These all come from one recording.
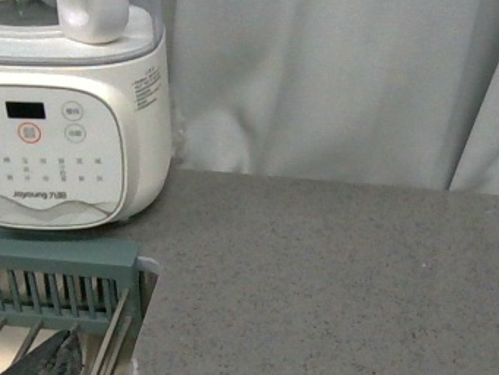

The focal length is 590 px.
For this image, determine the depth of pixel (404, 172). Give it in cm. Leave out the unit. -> 66.8
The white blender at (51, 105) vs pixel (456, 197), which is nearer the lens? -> white blender at (51, 105)
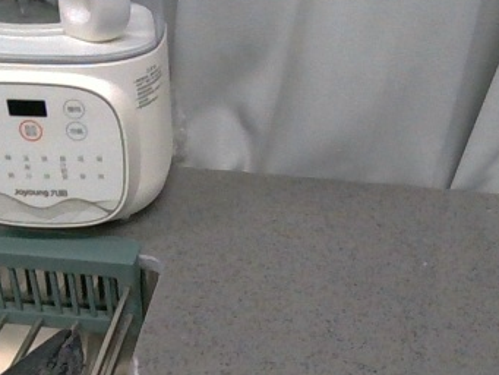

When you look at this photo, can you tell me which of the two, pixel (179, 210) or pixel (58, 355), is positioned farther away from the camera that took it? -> pixel (179, 210)
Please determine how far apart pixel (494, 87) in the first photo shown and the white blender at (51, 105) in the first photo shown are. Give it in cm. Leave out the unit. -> 43.4
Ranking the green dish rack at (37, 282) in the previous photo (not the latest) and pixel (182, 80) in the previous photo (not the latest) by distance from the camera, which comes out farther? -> pixel (182, 80) in the previous photo (not the latest)
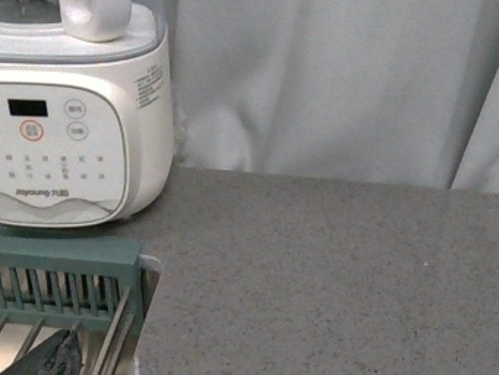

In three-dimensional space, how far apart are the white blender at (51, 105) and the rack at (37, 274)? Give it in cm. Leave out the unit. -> 16.3
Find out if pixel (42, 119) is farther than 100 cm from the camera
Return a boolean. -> false
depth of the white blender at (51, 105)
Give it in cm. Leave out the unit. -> 47.3
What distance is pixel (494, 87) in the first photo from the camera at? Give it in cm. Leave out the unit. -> 61.0
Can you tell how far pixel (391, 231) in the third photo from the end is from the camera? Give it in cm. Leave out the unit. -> 59.0
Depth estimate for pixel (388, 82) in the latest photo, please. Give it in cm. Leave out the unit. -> 61.7
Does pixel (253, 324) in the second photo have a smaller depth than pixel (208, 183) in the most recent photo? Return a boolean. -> true
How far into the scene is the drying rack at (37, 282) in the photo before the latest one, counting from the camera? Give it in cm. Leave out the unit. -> 53.4
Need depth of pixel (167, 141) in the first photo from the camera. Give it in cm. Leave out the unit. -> 58.0
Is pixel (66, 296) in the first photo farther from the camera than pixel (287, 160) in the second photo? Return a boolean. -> false
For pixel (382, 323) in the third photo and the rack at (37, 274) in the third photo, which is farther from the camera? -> rack at (37, 274) in the third photo
